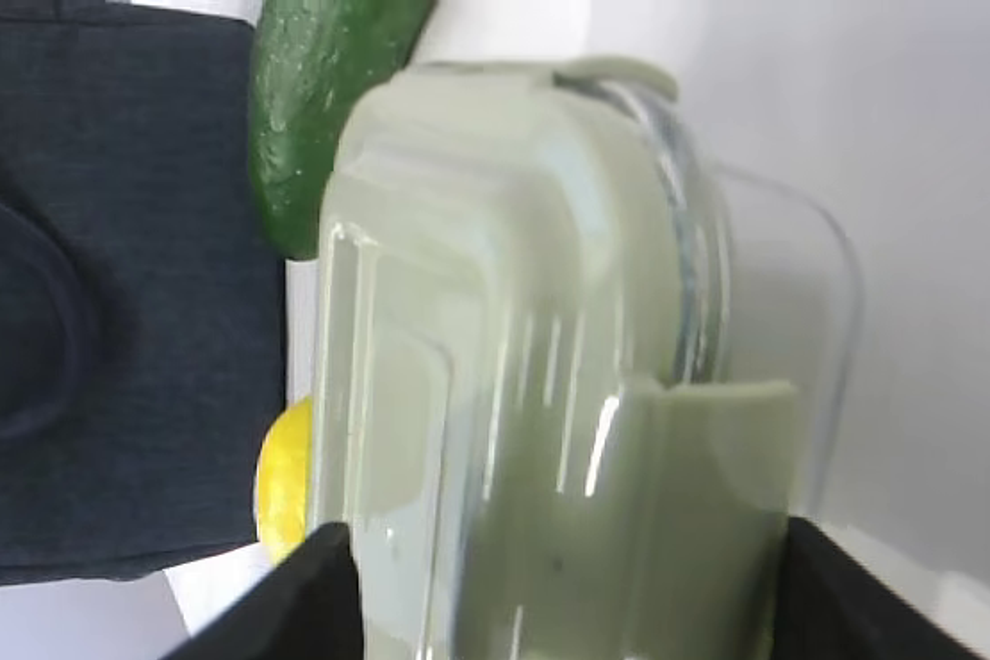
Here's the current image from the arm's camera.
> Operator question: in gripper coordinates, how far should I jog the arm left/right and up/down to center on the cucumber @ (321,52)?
The in-plane displacement from the gripper axis to the cucumber @ (321,52) amounts to 65 mm to the left and 58 mm up.
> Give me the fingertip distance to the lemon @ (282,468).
The lemon @ (282,468) sits 157 mm from the gripper's fingertips.
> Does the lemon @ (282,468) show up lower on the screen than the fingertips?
No.
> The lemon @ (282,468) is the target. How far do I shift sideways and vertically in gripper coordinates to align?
The in-plane displacement from the gripper axis to the lemon @ (282,468) amounts to 78 mm to the left and 51 mm down.
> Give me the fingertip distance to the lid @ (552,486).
The lid @ (552,486) sits 26 mm from the gripper's fingertips.
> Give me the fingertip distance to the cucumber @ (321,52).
The cucumber @ (321,52) sits 198 mm from the gripper's fingertips.
